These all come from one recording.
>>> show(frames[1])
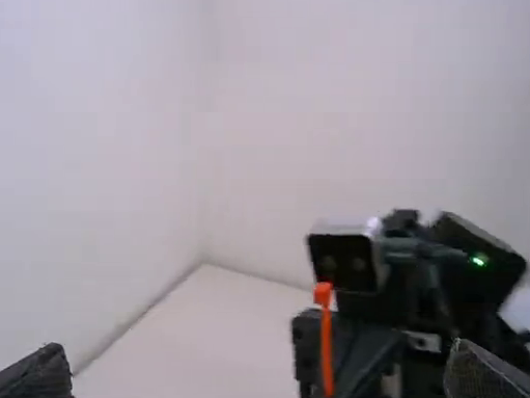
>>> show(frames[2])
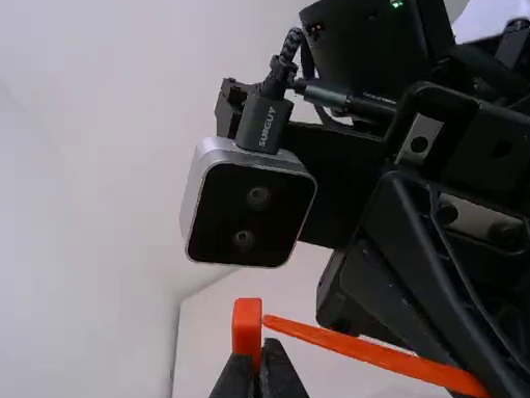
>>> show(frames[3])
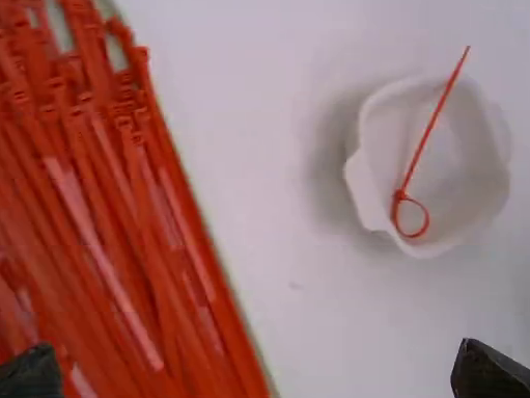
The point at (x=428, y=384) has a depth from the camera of 36.0cm.
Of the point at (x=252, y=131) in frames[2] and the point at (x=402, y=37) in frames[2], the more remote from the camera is the point at (x=402, y=37) in frames[2].
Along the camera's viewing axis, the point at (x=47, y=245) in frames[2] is 66.7cm out.
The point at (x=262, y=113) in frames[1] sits 94.2cm from the camera.
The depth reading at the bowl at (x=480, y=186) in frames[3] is 41.5cm.
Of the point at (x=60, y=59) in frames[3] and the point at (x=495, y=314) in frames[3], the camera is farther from the point at (x=495, y=314) in frames[3].
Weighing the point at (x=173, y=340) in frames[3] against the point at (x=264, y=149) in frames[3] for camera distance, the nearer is the point at (x=173, y=340) in frames[3].
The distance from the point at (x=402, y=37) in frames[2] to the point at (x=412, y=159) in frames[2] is 8.4cm.
